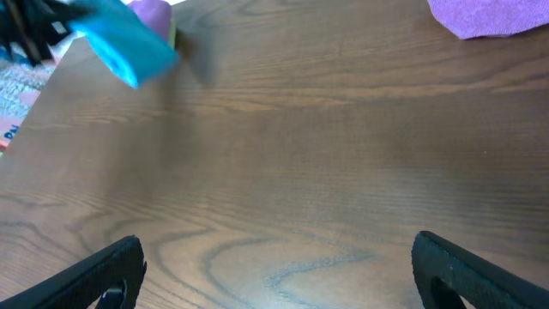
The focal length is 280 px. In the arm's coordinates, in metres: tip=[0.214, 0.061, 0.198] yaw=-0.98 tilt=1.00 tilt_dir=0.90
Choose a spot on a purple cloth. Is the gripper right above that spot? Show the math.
Purple cloth: pixel (475, 18)
Going straight down, the gripper lands at: (367, 287)
Offset right in the picture ≈ 0.160 m
Offset up in the picture ≈ 0.261 m
Picture right, in the arm's axes = (cos(yaw), sin(yaw)) = (cos(-0.98), sin(-0.98)) = (0.557, -0.830)
Picture up, in the arm's axes = (-sin(yaw), cos(yaw)) = (0.830, 0.557)
Move = offset right × picture right + offset up × picture up = 0.160 × (0.557, -0.830) + 0.261 × (0.830, 0.557) = (0.306, 0.013) m
New position = tip + move = (0.214, 0.061) + (0.306, 0.013) = (0.520, 0.074) m
Distance to move = √(0.306² + 0.013²) = 0.306 m
Lined up (within 0.02 m)? 0.306 ≥ 0.02, so no
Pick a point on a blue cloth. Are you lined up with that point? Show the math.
Blue cloth: pixel (134, 51)
Going straight down, the gripper lands at: (367, 287)
Offset right in the picture ≈ -0.257 m
Offset up in the picture ≈ 0.304 m
Picture right, in the arm's axes = (cos(yaw), sin(yaw)) = (cos(-0.98), sin(-0.98)) = (0.557, -0.830)
Picture up, in the arm's axes = (-sin(yaw), cos(yaw)) = (0.830, 0.557)
Move = offset right × picture right + offset up × picture up = -0.257 × (0.557, -0.830) + 0.304 × (0.830, 0.557) = (0.109, 0.383) m
New position = tip + move = (0.214, 0.061) + (0.109, 0.383) = (0.323, 0.444) m
Distance to move = √(0.109² + 0.383²) = 0.398 m
Lined up (within 0.02 m)? 0.398 ≥ 0.02, so no
